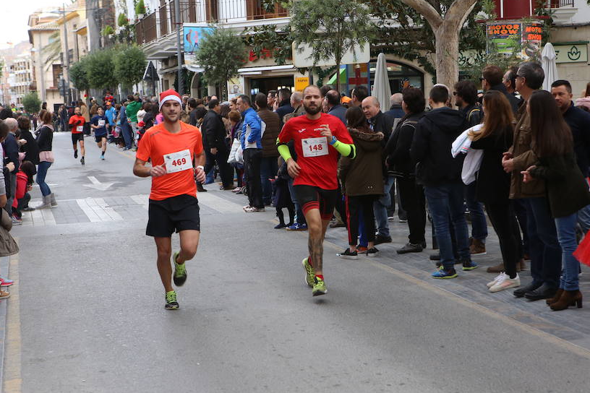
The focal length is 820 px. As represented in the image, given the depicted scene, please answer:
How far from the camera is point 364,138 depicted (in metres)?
9.47

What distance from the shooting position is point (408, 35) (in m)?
26.2

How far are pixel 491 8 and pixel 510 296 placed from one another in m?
15.6

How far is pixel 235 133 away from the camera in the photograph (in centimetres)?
1563

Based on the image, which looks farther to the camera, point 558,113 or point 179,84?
point 179,84

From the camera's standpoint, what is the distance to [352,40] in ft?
53.6

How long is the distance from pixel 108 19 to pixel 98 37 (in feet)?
18.9

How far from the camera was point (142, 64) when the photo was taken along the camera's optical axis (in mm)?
39720

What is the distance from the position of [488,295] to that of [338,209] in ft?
14.8

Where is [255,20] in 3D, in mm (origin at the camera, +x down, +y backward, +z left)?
(-6374, -29798, 1427)

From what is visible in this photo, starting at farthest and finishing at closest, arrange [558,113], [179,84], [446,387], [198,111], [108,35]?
[108,35]
[179,84]
[198,111]
[558,113]
[446,387]

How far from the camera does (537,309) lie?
22.9 ft

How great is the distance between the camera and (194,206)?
23.8 feet

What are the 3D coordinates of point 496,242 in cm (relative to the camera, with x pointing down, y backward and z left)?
(57, -1019, -249)

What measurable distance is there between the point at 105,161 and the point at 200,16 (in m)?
9.36

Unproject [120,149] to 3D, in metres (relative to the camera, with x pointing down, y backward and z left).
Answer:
(-1.87, -32.48, 6.90)

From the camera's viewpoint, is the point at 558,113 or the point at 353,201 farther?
the point at 353,201

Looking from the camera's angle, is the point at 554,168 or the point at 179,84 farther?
the point at 179,84

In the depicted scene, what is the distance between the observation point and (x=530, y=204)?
23.1 feet

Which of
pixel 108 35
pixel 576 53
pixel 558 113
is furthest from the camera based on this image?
pixel 108 35

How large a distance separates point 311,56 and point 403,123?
768cm

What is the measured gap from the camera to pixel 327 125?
7.79m

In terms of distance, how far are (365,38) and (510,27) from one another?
489 centimetres
